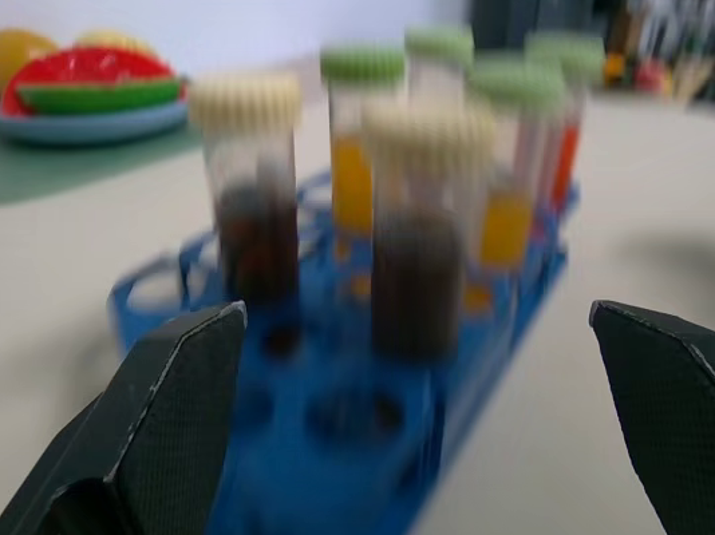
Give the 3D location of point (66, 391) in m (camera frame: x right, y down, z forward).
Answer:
(-0.115, 0.049, 0.211)

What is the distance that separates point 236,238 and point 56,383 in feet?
0.350

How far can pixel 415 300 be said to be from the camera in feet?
0.497

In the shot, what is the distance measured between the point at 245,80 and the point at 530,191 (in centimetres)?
10.8

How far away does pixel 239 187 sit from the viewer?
16.6 centimetres

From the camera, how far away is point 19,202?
1.243 ft

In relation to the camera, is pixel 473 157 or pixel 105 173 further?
pixel 105 173

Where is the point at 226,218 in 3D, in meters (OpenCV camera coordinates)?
(-0.042, -0.016, 0.172)

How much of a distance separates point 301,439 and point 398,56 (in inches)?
6.07

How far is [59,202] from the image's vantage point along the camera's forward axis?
0.377m

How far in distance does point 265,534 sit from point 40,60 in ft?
1.662

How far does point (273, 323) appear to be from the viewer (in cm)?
18.3

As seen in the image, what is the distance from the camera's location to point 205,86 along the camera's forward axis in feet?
0.506

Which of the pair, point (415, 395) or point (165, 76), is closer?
point (415, 395)

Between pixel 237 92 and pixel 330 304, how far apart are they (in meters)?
0.078

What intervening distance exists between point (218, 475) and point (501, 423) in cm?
13.7

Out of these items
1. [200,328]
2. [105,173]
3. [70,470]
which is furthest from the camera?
[105,173]

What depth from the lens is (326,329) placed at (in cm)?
17.9

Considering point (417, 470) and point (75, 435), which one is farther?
point (417, 470)

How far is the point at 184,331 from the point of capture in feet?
0.258

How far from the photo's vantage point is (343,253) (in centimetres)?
22.4

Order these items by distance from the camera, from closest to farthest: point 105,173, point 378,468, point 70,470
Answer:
1. point 70,470
2. point 378,468
3. point 105,173

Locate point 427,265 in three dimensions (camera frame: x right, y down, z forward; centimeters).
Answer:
(2.0, 0.0, 14.7)
